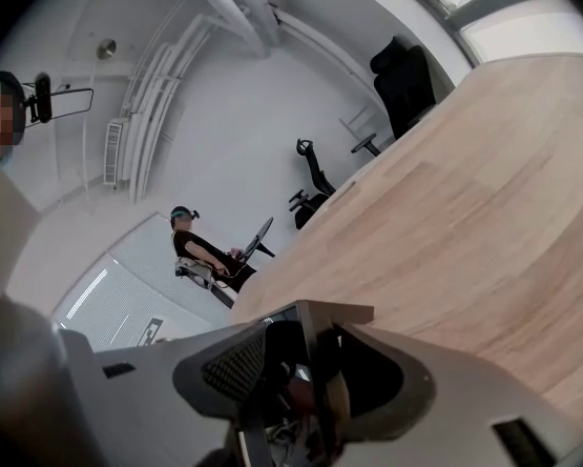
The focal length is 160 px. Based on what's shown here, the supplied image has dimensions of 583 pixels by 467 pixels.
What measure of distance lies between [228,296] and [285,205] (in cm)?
141.6

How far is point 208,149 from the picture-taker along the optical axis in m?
2.026

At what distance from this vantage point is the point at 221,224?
2558 millimetres

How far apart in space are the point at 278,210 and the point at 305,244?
1919 mm

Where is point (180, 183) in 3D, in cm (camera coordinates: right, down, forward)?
(-182.7, -84.5, 230.6)

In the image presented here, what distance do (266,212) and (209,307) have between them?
5.341 ft

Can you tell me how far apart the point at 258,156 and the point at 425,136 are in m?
2.056

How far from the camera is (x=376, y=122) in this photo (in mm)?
1550

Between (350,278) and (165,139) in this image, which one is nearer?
(350,278)

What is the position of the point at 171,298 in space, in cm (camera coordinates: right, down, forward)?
(-164.3, 84.5, 178.3)

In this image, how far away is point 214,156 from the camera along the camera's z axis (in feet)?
6.755

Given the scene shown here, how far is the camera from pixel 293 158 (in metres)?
1.975

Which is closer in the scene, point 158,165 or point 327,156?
point 327,156

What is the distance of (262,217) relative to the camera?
2407 millimetres

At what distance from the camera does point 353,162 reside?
1883 millimetres

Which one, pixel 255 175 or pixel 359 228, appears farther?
pixel 255 175

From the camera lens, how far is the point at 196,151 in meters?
2.052
